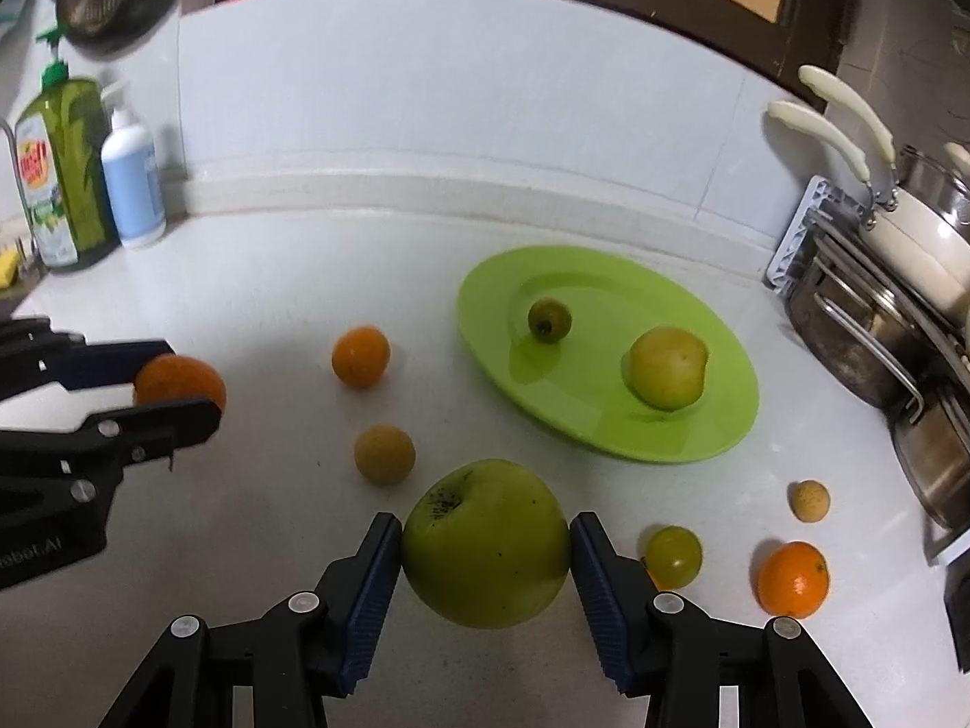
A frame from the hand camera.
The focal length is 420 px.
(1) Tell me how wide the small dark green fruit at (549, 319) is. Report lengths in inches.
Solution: 1.1 in
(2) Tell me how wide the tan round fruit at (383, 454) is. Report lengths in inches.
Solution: 1.1 in
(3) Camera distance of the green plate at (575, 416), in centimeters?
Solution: 22.0 cm
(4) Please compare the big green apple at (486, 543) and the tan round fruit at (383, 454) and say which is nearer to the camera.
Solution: The big green apple
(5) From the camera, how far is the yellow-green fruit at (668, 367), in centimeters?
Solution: 22.0 cm
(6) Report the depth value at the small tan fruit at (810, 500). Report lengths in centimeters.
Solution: 20.0 cm
